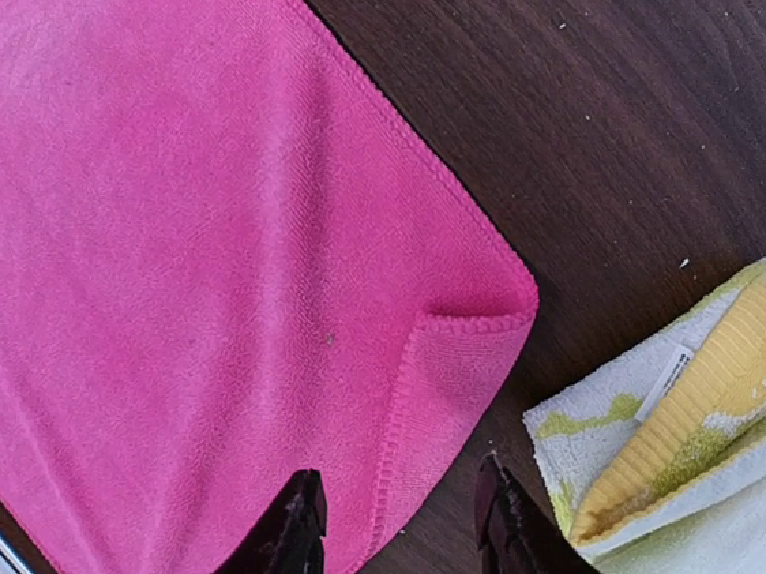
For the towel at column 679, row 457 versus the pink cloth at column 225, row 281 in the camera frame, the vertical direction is down.
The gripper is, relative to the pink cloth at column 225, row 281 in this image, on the right.
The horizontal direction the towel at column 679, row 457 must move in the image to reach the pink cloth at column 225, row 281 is left.
